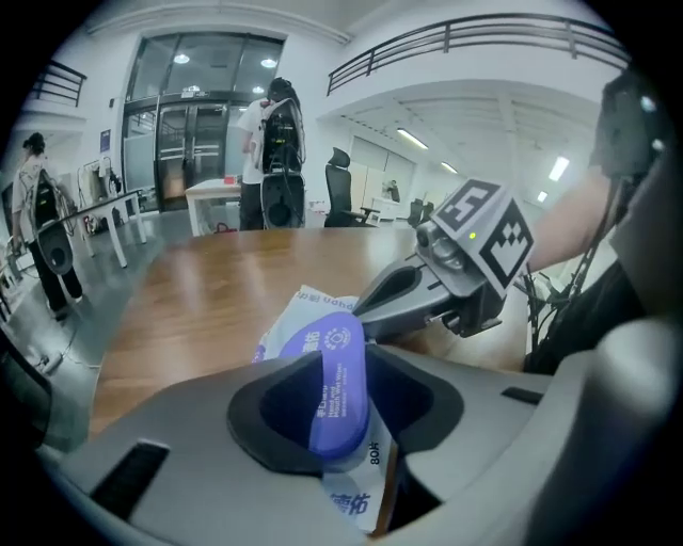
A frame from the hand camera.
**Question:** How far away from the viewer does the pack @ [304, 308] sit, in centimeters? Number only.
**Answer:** 17.6

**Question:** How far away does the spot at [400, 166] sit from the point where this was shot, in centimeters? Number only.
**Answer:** 482.1

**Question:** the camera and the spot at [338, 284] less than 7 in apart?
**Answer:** No.

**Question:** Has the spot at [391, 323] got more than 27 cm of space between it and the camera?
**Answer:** No.

